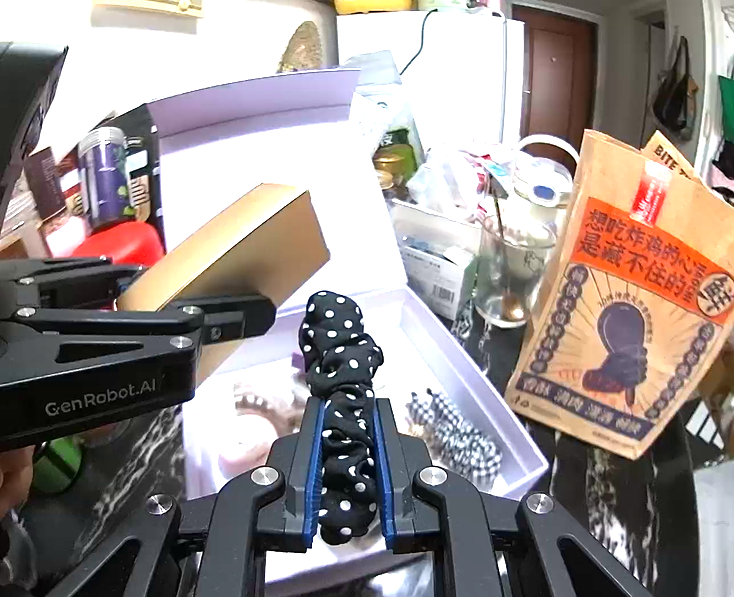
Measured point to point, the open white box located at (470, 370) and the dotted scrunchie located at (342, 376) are 17.8 cm apart.
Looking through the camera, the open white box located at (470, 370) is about 26.6 cm away.
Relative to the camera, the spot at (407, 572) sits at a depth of 18.2 cm.
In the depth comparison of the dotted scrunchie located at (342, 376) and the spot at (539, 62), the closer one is the dotted scrunchie located at (342, 376).
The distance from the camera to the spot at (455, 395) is 28.8 cm.
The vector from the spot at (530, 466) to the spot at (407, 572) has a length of 11.1 cm.
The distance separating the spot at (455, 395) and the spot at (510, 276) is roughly 19.0 cm.
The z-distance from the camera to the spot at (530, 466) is 20.1 cm.
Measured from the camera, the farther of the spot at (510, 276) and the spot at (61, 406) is the spot at (510, 276).
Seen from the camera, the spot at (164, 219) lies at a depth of 29.6 cm.
